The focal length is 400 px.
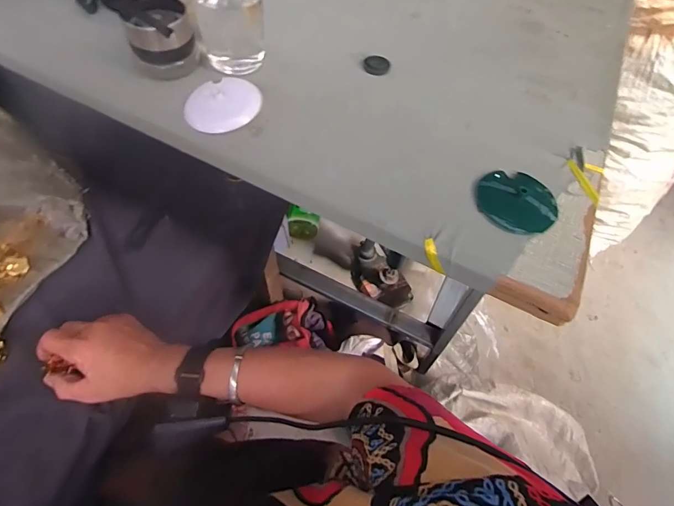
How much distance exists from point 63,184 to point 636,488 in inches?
46.66

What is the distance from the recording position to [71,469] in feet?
1.407

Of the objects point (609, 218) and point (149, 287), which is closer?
point (149, 287)

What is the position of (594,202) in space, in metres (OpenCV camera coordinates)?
(0.253, -0.050, 0.379)

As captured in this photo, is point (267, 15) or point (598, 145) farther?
point (267, 15)

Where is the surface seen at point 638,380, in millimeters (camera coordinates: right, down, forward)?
(714, 300, 932)

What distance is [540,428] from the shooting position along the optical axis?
80.2cm

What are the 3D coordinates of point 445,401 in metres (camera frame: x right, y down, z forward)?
(0.197, 0.264, 0.728)

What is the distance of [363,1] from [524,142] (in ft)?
1.083

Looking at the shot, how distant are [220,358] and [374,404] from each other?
17.7cm

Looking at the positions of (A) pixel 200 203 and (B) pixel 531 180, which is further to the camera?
(A) pixel 200 203

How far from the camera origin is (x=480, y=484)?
21.1 centimetres

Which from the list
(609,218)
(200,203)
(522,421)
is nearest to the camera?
(200,203)

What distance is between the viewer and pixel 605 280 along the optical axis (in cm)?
110.1

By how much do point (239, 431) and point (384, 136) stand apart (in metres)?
0.687

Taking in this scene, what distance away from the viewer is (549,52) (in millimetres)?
510

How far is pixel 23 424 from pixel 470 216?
476 mm

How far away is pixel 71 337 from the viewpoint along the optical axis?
0.412 m

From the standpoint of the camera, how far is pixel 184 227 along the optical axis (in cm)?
56.4

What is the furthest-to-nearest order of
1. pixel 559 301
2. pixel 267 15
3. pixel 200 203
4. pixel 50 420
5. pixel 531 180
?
pixel 200 203, pixel 267 15, pixel 50 420, pixel 531 180, pixel 559 301

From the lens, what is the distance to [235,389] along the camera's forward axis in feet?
1.380

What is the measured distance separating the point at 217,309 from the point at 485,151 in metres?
0.423

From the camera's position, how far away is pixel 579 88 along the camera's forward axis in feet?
1.536
